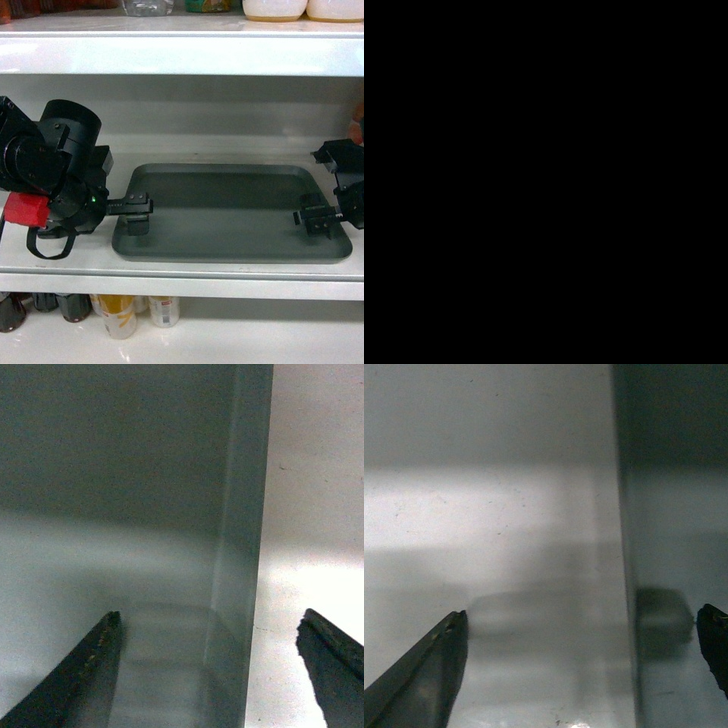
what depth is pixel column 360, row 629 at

around 11.7 cm

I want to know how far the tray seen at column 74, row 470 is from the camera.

around 11.3 cm

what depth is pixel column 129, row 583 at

around 10.7 cm

